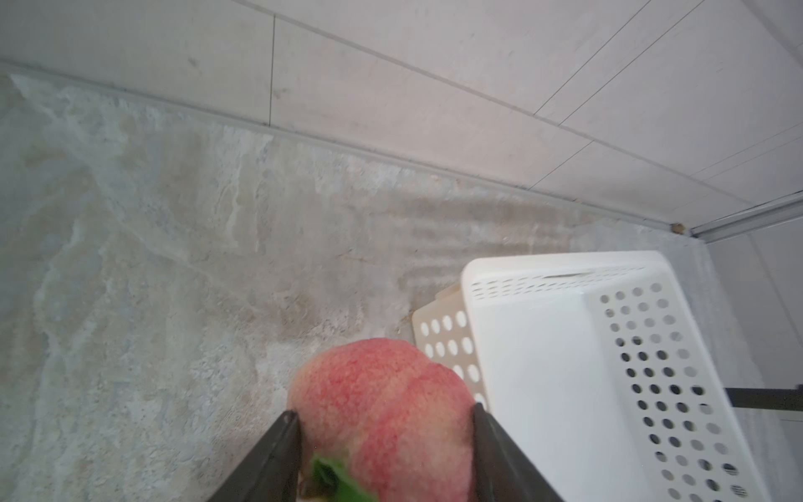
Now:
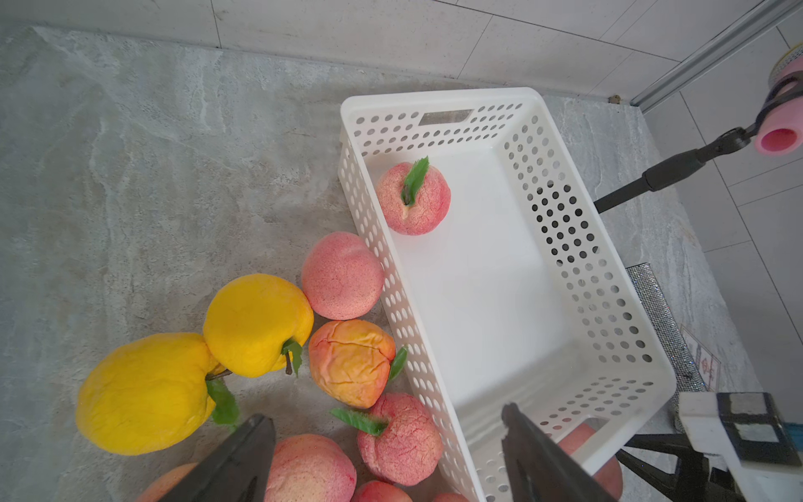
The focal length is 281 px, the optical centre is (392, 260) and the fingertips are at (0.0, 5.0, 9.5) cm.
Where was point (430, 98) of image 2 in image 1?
[560, 265]
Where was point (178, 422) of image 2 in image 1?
out of view
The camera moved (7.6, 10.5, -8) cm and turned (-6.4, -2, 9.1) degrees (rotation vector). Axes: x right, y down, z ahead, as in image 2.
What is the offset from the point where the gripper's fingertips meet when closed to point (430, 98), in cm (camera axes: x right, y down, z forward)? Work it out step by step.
Same point in image 1: (560, 265)
Lens distortion: small
Without the rotation = (560, 265) rotated by (6.4, 2, -9.1) degrees = (571, 205)
Parallax in x = 571 - 430 = 141 px
Pixels from centre = 571 - 392 = 179 px
Depth = (focal length × move right - pixels from centre × move ahead) / parallax = (281 × 7.6 - 179 × (-8)) / 141 = (2135.6 - (-1432)) / 141 = 3567.6 / 141 = 25.3 cm
Right of the camera ≈ 3.4 cm
Down from the camera ≈ -13.6 cm
From the fingertips = (right, down, depth) - fingertips = (3.4, -13.6, 25.3) - (0.0, 5.0, 9.5) = (3.4, -18.6, 15.8) cm
Between the fingers? no
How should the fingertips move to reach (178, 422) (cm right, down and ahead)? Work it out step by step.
Same point in image 1: out of view, so can't triangulate
Depth by eye ≈ 16.4 cm
Right of the camera ≈ -12.5 cm
Down from the camera ≈ 8.9 cm
From the fingertips = (right, down, depth) - fingertips = (-12.5, 8.9, 16.4) - (0.0, 5.0, 9.5) = (-12.5, 3.9, 6.9) cm
Between the fingers? no
